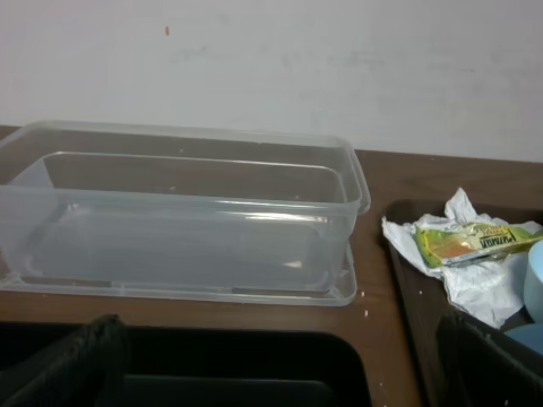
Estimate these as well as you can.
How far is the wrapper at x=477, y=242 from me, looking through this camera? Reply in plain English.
Seen from the camera, the wrapper at x=477, y=242 lies at a depth of 36.8 cm.
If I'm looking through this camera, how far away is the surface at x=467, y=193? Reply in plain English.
The range from the camera to the surface at x=467, y=193 is 50.2 cm.
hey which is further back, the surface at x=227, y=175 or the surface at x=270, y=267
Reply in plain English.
Of the surface at x=227, y=175 and the surface at x=270, y=267, the one farther from the camera is the surface at x=227, y=175.
